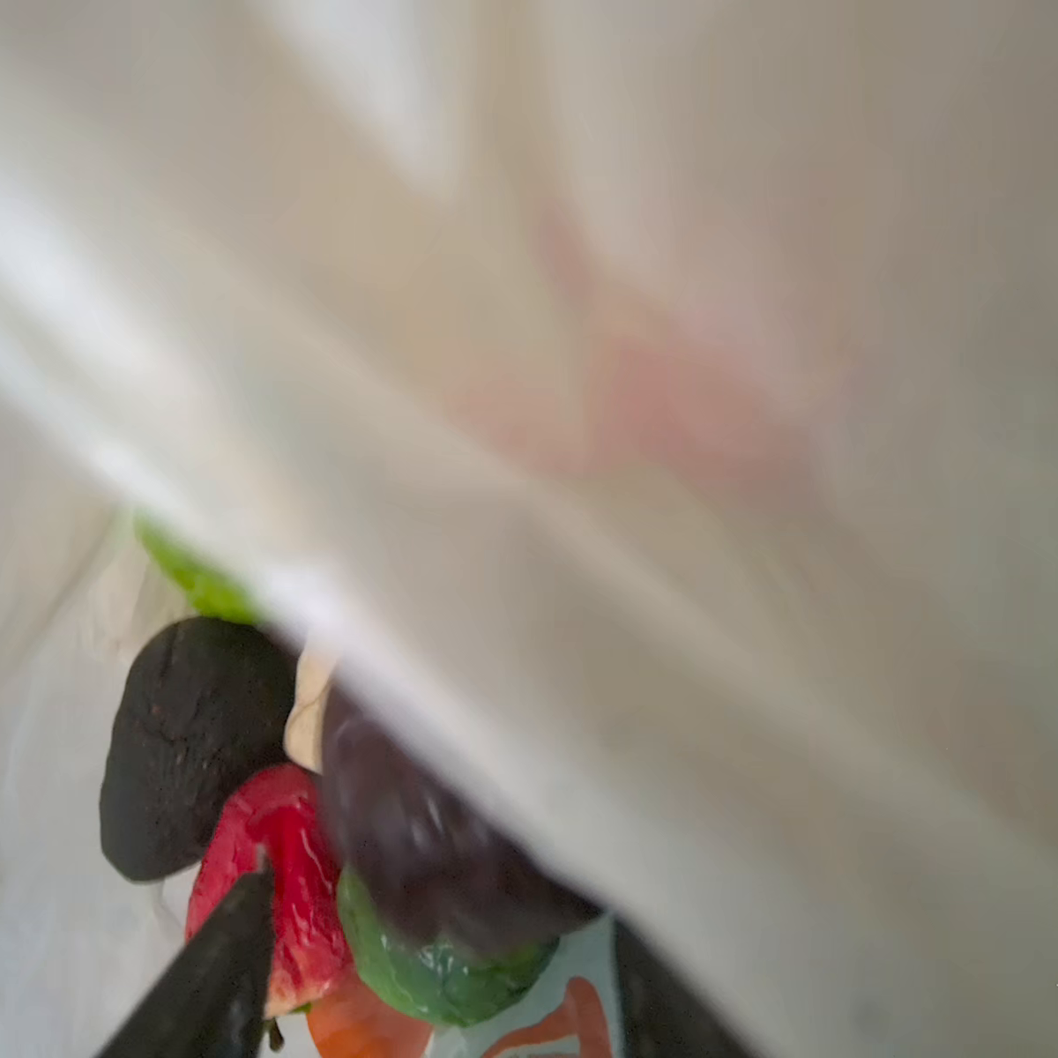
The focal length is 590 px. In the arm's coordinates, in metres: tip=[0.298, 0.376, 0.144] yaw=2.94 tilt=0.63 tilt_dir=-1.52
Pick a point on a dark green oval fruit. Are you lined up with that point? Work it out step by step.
Dark green oval fruit: pixel (208, 689)
Where the gripper would land if lowered straight down: (513, 748)
Error right in the picture: about -0.096 m
Error up in the picture: about 0.021 m
Picture right, in the arm's axes = (cos(yaw), sin(yaw)) = (cos(2.94), sin(2.94)) = (-0.980, 0.200)
Picture up, in the arm's axes = (-sin(yaw), cos(yaw)) = (-0.200, -0.980)
Move = error right * picture right + error up * picture up = -0.096 * (-0.980, 0.200) + 0.021 * (-0.200, -0.980) = (0.090, -0.040) m
Target = tip + move = (0.298, 0.376) + (0.090, -0.040) = (0.388, 0.336) m
Length of the move = sqrt(0.090^2 + (-0.040)^2) = 0.098 m
Lined up (within 0.02 m)? 0.098 >= 0.02, so no
